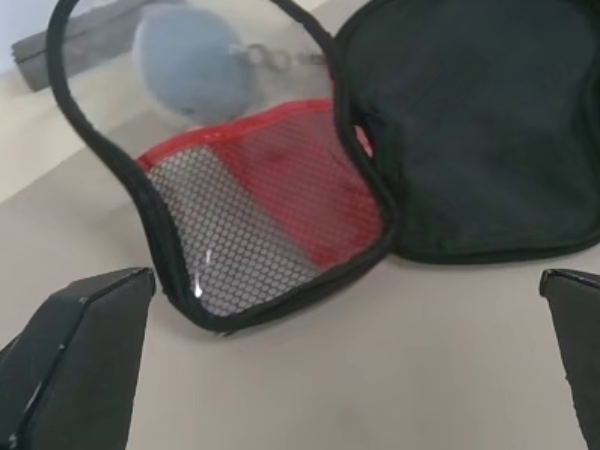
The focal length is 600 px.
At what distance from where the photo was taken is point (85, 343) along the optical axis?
2.84 inches

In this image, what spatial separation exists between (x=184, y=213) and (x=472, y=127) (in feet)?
0.52

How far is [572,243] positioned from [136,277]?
0.22m

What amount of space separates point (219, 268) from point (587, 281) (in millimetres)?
202

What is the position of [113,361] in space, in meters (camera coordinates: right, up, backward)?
(-0.026, -0.019, -0.082)

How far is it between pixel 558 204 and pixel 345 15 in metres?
0.23

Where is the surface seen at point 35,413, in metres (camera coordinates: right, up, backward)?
(-0.027, -0.019, -0.061)

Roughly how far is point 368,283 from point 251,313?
57 mm

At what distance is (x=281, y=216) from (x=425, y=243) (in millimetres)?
71

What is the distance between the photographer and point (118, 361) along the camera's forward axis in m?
0.08

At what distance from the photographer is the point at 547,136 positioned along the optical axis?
0.30 m

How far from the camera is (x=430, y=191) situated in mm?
292

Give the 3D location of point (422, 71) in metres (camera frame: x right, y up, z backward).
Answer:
(0.073, 0.092, -0.359)

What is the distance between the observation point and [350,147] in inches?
11.94

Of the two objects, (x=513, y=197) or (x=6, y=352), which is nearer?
(x=6, y=352)

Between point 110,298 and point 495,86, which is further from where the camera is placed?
point 495,86

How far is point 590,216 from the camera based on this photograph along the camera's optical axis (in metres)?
0.27

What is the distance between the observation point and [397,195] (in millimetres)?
292

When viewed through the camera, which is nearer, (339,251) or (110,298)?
(110,298)

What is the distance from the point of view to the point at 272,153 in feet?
1.02

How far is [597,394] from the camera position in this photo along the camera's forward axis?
8.6cm
